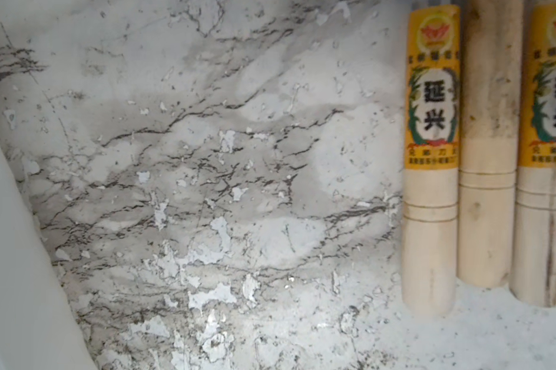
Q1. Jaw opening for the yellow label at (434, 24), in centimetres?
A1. 2.1 cm

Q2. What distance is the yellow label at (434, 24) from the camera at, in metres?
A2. 0.164 m

